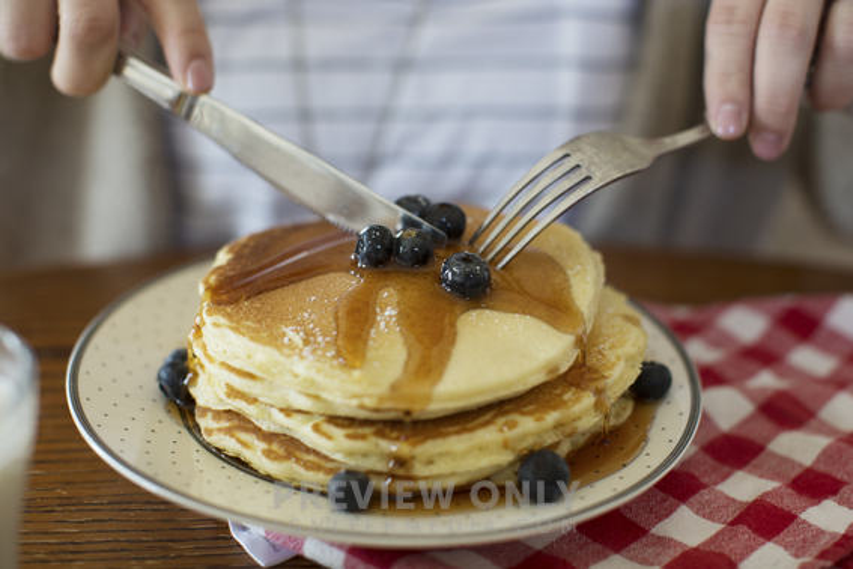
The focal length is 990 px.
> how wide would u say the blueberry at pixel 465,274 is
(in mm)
16 mm
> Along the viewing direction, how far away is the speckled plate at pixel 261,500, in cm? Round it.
28 cm
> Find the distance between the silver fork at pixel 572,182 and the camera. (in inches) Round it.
13 in
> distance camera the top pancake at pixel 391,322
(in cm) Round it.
30 cm
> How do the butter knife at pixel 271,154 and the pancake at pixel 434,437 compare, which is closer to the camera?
The pancake
